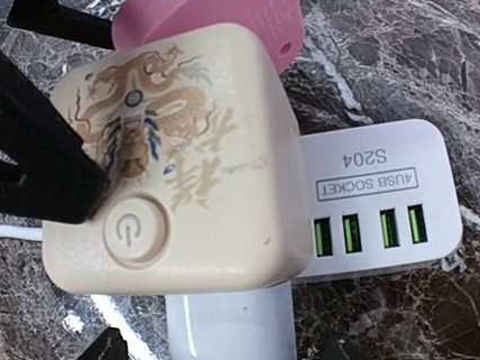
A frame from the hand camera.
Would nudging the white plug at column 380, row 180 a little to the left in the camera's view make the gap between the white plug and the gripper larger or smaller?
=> smaller
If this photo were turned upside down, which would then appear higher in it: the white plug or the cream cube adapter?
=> the white plug
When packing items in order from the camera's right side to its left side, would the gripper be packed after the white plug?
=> yes
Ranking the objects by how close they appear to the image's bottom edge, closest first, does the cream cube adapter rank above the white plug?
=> no
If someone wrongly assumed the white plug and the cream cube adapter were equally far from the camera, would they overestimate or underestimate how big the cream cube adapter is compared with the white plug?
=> overestimate
